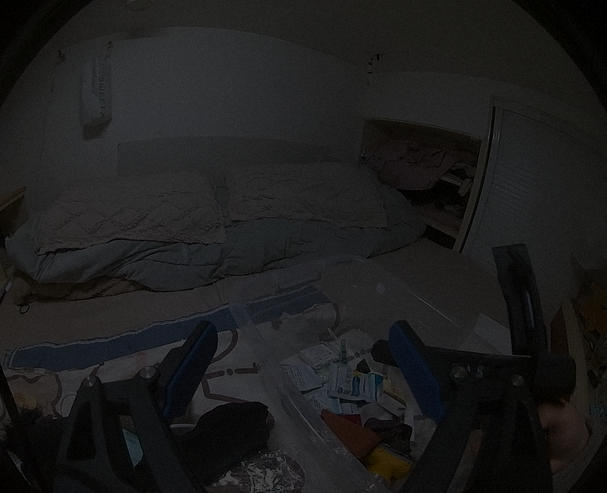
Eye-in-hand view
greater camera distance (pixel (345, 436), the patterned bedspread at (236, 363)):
The patterned bedspread at (236, 363).
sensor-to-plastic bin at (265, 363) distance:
0.223m.
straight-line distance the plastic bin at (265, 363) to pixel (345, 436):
0.179m.
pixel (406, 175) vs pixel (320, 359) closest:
Pixel (320, 359).
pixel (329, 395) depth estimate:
0.339m.
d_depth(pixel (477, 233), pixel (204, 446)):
0.683m.
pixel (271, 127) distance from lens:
1.039m.
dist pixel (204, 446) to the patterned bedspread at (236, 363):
0.208m.
